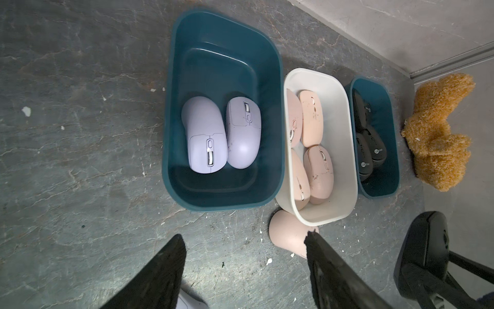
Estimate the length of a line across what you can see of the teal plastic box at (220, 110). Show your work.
True size ≈ 16.6 cm
Opposite edges: (165, 109), (283, 113)
Apparent size = √((283 - 165)² + (113 - 109)²) = 118 px
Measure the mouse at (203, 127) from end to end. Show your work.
True size ≈ 10.7 cm
Opposite edges: (198, 96), (211, 172)
Apparent size = √((211 - 198)² + (172 - 96)²) = 77 px
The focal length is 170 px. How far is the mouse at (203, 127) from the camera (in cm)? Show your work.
Distance from the camera = focal length · true size / apparent size = 170 · 10.7 / 77 = 23.6 cm
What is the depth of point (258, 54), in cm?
29.6
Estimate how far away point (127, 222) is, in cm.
22.3
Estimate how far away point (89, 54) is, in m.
0.225
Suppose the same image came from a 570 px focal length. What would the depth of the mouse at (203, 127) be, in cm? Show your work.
Distance from the camera = focal length · true size / apparent size = 570 · 10.7 / 77 = 79.2 cm
